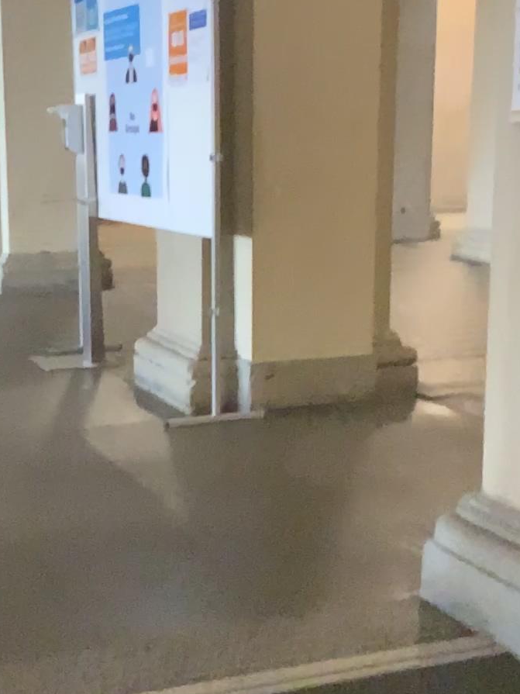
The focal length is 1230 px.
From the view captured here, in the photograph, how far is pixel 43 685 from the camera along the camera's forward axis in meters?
2.54

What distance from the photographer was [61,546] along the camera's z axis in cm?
344

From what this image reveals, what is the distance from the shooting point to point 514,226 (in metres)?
2.78

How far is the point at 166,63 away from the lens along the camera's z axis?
15.6 ft

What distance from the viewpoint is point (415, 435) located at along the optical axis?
186 inches

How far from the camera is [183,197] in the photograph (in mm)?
4830

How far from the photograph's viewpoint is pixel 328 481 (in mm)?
4126

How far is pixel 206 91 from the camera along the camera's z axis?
15.5 feet
